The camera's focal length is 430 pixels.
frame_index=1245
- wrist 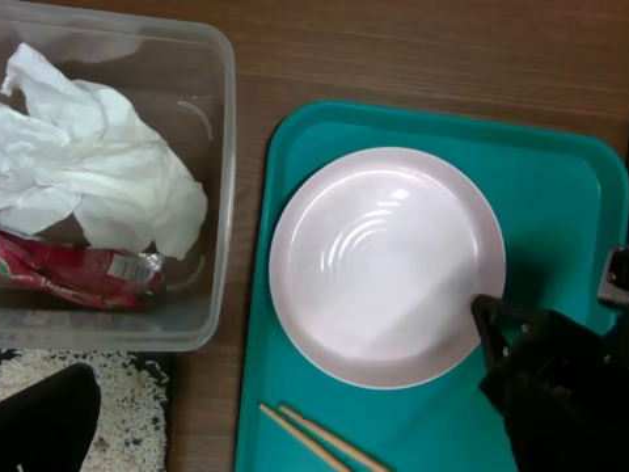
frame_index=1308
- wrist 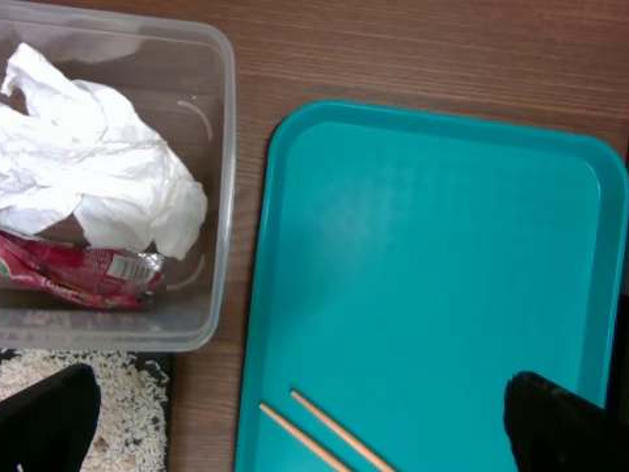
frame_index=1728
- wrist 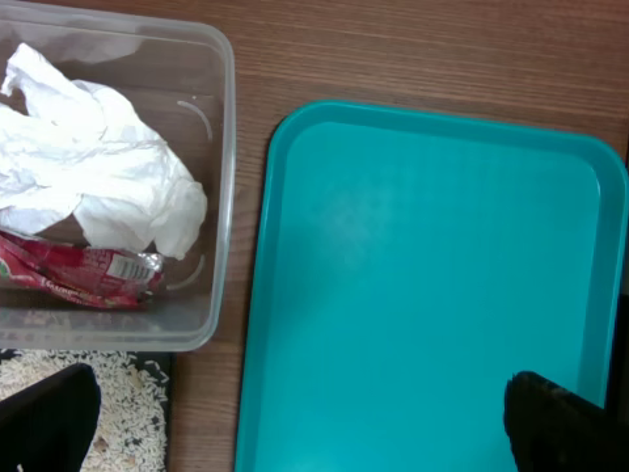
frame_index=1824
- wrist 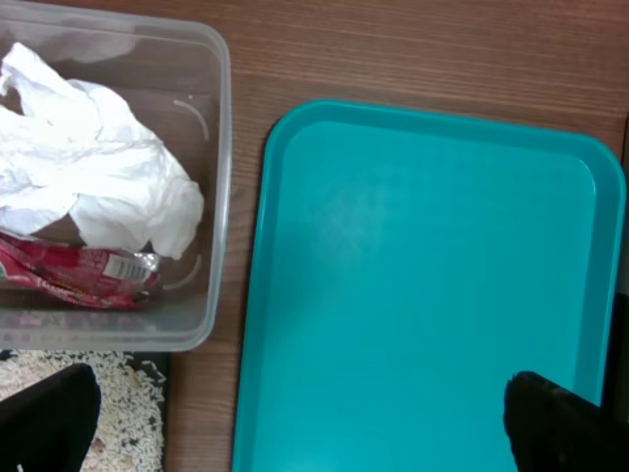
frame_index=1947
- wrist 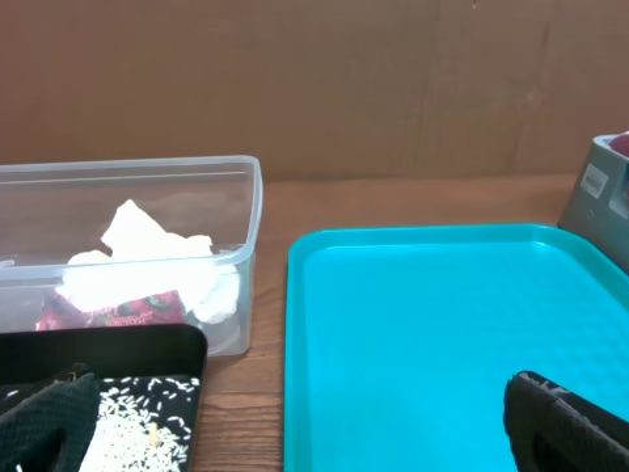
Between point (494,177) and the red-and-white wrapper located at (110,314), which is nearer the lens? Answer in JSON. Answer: {"value": "red-and-white wrapper located at (110,314)"}
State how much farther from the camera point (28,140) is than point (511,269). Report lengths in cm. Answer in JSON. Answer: {"value_cm": 17}
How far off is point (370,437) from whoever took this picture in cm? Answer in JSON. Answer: {"value_cm": 26}
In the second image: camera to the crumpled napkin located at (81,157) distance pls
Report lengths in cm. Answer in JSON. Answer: {"value_cm": 29}
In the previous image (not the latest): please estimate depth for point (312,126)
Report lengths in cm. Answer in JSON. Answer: {"value_cm": 34}
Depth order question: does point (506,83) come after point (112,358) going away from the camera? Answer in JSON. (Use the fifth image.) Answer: {"value": true}
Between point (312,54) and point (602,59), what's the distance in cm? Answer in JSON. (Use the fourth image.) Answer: {"value_cm": 25}
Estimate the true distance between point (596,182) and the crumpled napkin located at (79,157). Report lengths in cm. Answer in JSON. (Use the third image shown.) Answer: {"value_cm": 42}
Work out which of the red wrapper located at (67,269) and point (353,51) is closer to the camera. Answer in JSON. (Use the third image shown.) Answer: {"value": "red wrapper located at (67,269)"}
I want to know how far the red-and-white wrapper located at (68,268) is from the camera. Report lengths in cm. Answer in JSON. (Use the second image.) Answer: {"value_cm": 30}
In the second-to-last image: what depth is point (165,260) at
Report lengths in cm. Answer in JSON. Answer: {"value_cm": 33}
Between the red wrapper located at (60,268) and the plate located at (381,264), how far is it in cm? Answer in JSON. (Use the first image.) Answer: {"value_cm": 24}
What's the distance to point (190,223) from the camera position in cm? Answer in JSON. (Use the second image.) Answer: {"value_cm": 32}
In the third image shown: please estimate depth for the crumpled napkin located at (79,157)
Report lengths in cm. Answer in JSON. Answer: {"value_cm": 29}
